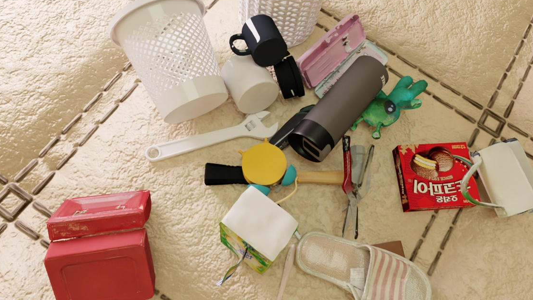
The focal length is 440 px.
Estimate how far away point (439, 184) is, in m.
0.90
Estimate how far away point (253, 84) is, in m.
0.86
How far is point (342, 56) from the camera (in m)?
0.95
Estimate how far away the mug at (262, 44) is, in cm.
86.9
